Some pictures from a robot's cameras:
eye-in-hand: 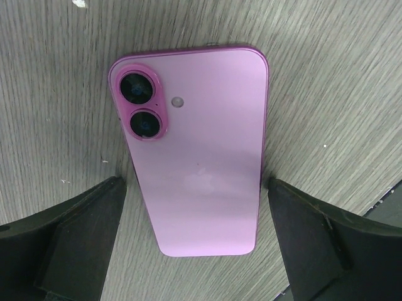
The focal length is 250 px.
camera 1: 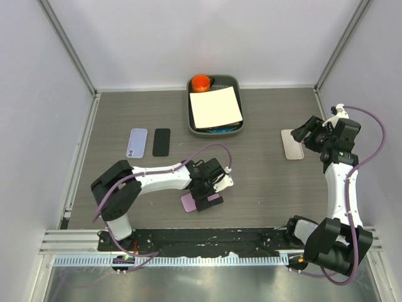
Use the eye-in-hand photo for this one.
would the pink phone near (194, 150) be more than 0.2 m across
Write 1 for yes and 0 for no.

0

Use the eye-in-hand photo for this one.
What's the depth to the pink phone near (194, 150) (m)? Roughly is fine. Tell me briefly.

Approximately 0.13 m.

